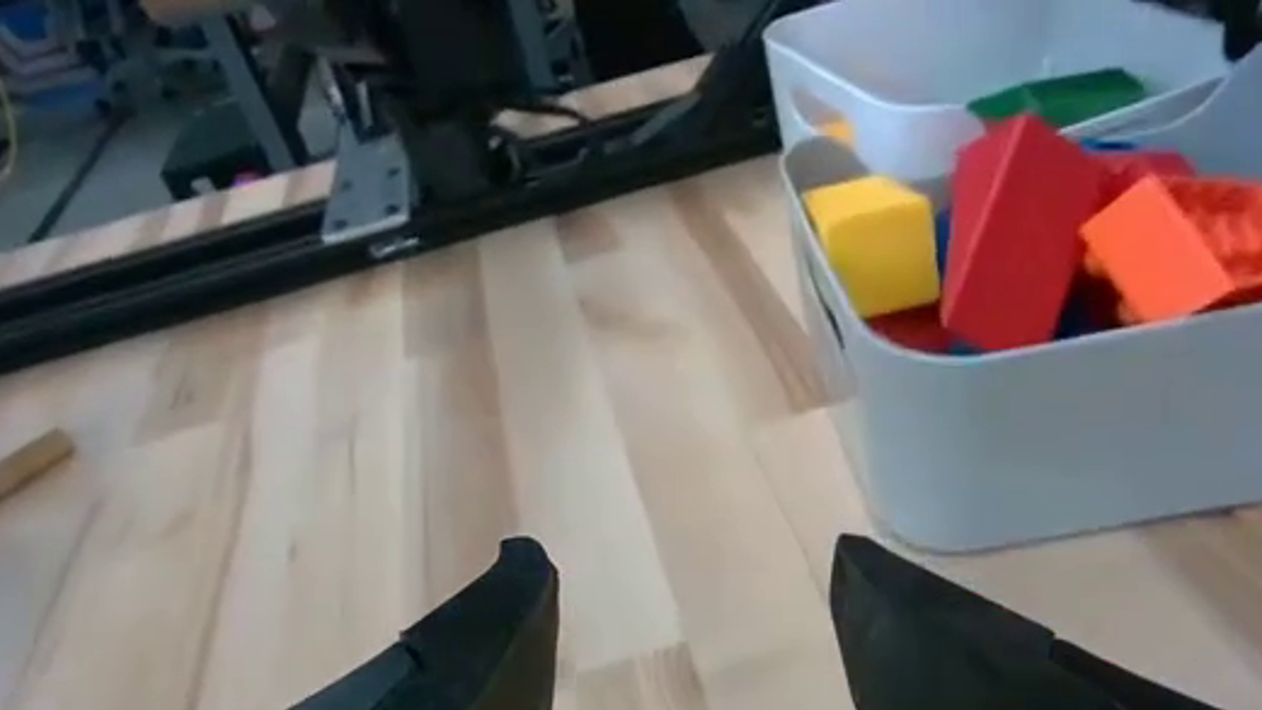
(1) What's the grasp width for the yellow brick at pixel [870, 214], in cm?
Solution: 3.1 cm.
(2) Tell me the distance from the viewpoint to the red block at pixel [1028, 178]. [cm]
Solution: 19.4 cm.
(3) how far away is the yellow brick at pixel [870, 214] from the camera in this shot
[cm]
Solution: 22.3 cm.
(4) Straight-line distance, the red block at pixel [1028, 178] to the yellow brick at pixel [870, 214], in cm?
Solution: 4.2 cm.
